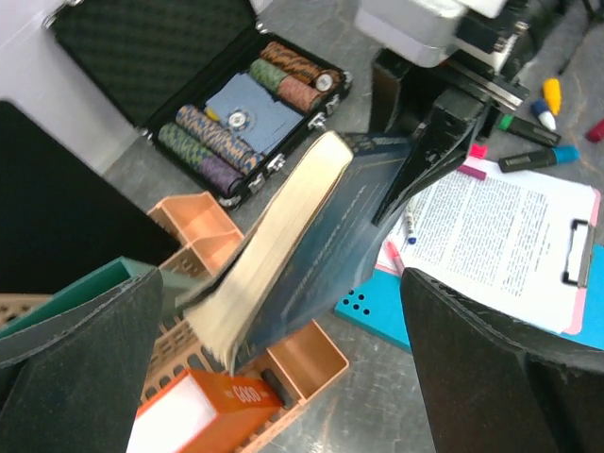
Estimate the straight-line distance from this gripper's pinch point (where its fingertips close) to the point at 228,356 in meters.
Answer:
0.10

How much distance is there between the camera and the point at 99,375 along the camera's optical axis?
0.10 metres

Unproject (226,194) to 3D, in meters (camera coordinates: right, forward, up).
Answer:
(-0.113, 0.610, 0.047)

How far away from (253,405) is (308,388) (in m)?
0.16

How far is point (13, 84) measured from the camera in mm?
541

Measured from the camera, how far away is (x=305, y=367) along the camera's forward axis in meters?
0.53

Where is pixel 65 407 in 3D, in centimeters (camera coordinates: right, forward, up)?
(-4.8, 8.0, -3.7)

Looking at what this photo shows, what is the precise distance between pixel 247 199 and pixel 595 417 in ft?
1.98

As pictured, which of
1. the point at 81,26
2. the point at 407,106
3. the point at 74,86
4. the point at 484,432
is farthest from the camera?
the point at 74,86

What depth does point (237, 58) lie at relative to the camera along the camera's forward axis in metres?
0.72

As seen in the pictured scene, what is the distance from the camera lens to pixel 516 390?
7.6cm

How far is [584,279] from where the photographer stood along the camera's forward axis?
519 mm

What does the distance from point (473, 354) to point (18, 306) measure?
0.45 metres

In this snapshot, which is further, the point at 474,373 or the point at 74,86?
the point at 74,86

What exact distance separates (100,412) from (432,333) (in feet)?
0.29

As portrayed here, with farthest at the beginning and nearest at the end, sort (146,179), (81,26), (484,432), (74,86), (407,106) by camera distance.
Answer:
(146,179), (74,86), (81,26), (407,106), (484,432)

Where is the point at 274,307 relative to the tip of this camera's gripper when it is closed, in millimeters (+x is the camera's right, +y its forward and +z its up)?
(-8, 77, -26)

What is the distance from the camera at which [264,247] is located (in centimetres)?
19.7

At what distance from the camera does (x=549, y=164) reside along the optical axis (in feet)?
1.93

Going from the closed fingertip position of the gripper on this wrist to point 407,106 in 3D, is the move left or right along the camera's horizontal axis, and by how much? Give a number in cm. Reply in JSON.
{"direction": "right", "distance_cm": 7.0}

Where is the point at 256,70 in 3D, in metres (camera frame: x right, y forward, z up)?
(-0.079, 0.694, 0.267)

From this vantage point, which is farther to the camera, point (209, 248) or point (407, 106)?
point (209, 248)

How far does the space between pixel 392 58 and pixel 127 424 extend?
0.662ft

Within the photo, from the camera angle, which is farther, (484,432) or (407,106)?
(407,106)

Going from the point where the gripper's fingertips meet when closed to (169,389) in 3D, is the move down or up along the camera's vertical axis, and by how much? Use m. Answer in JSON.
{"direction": "down", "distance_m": 0.094}

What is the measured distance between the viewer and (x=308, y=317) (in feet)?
0.97

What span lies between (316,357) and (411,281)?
417mm
